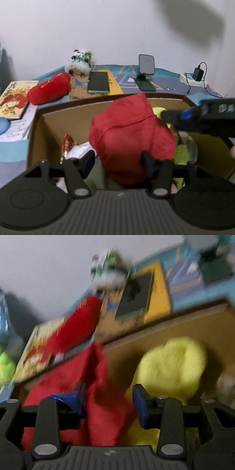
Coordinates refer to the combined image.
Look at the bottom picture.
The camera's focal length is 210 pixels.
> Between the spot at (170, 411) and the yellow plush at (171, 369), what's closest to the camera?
spot at (170, 411)
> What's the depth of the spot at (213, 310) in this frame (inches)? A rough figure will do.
8
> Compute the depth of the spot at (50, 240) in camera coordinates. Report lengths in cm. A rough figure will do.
53
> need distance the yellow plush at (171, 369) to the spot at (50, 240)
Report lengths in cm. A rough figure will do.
51
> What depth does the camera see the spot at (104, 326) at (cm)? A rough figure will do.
48
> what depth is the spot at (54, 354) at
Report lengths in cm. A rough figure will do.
54
